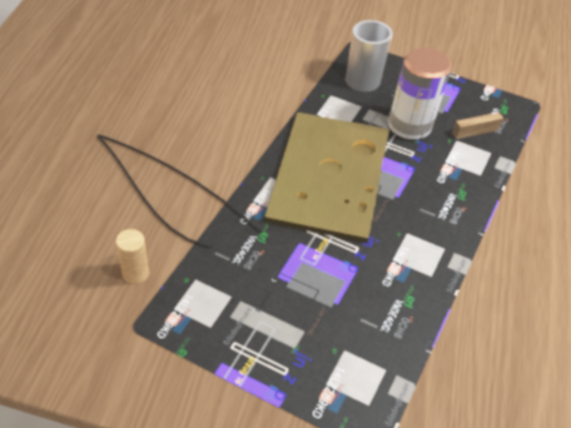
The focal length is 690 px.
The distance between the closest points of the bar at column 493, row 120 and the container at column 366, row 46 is 14.5 cm.
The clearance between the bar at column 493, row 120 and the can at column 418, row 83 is 3.1 cm.
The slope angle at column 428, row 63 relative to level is 0 degrees.
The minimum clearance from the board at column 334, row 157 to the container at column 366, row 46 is 9.0 cm.
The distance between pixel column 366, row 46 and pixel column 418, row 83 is 12.7 cm.
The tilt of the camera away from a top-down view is 41 degrees.
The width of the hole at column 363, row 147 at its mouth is 3.5 cm.
